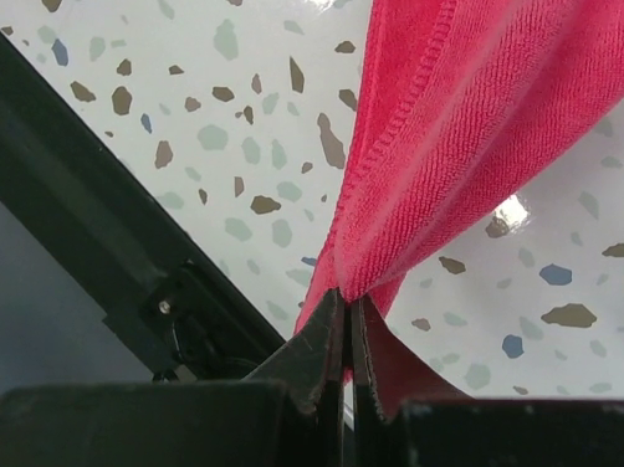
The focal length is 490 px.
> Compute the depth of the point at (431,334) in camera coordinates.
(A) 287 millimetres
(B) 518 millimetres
A
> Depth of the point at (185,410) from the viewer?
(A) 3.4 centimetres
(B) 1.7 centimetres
A
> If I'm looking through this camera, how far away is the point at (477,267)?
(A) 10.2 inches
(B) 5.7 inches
A
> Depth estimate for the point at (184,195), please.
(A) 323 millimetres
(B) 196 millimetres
A
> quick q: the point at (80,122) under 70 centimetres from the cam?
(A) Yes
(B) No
A
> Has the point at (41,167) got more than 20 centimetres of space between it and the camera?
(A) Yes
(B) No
A
